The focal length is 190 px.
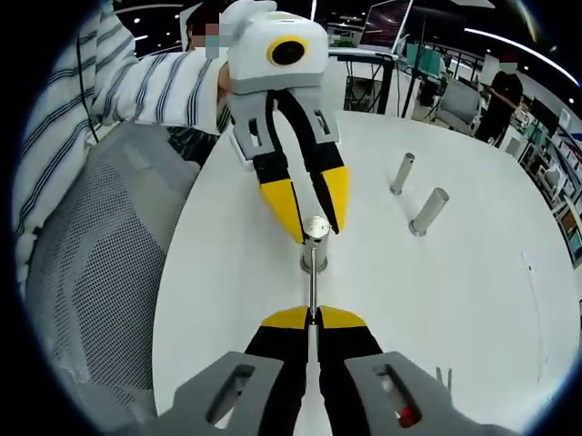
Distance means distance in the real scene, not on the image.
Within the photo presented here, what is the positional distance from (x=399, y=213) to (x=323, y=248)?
0.14 m

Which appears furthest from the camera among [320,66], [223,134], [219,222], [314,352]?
[223,134]

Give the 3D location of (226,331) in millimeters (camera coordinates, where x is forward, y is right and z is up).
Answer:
(146, -70, -101)

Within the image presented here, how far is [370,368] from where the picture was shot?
4.8cm

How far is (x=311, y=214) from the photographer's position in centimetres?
22.8

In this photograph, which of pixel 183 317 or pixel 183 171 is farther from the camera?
pixel 183 171

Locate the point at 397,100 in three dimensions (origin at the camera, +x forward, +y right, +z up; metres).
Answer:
(1.523, 0.980, 1.265)

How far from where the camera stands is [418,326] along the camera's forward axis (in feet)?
0.47

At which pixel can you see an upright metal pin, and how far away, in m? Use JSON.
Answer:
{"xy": [314, 240], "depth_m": 0.135}

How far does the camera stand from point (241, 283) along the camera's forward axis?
0.576ft

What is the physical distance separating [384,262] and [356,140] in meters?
0.25

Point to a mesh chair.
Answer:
(108, 272)

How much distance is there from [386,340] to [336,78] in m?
1.96

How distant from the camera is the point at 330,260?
192mm

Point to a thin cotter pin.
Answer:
(312, 282)

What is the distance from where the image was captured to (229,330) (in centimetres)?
14.7

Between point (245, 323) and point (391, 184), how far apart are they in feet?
0.85

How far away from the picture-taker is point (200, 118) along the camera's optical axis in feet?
0.56

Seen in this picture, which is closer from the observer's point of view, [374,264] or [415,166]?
[374,264]

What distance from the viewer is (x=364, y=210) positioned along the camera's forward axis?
23.2 cm
